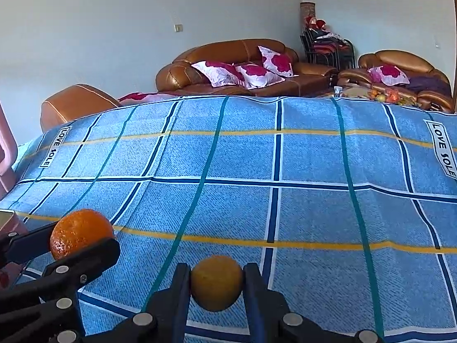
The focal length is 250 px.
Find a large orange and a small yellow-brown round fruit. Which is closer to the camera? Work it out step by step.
Large orange: at (79, 229), depth ≈ 13.9 cm
Small yellow-brown round fruit: at (216, 277), depth ≈ 10.8 cm
Compare the depths: 10.8 < 13.9
Closer to the camera: small yellow-brown round fruit
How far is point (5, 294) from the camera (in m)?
0.076
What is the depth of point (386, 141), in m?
0.240
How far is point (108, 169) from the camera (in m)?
0.321
